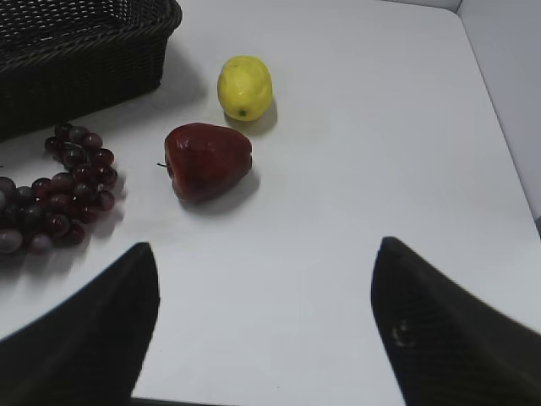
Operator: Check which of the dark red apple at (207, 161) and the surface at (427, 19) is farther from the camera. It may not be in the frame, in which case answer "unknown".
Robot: the surface at (427, 19)
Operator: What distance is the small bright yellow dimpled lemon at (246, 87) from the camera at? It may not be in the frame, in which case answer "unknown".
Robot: 427 millimetres
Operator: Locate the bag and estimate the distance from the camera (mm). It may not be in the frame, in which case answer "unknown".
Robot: unknown
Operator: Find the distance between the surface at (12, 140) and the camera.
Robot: 428 millimetres
